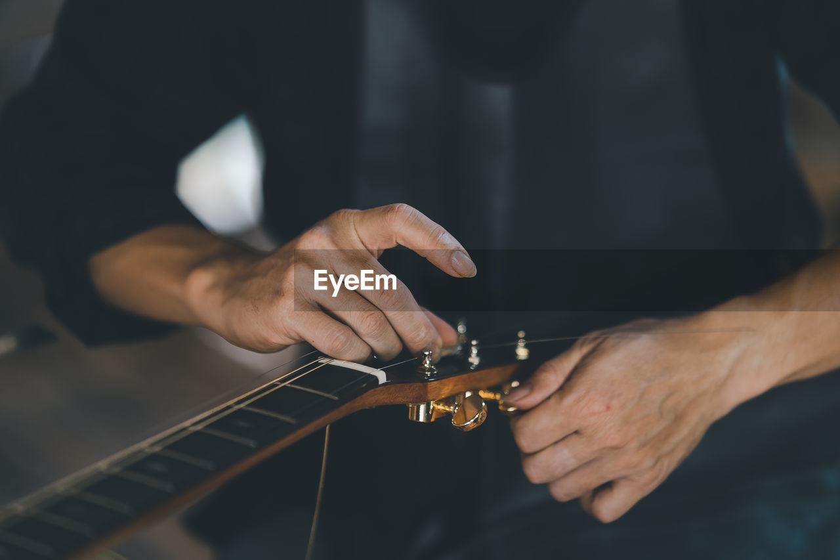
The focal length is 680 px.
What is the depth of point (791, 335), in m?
0.454
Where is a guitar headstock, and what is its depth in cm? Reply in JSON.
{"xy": [458, 381], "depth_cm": 37.3}
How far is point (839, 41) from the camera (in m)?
0.533
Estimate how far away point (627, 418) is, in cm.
42.9
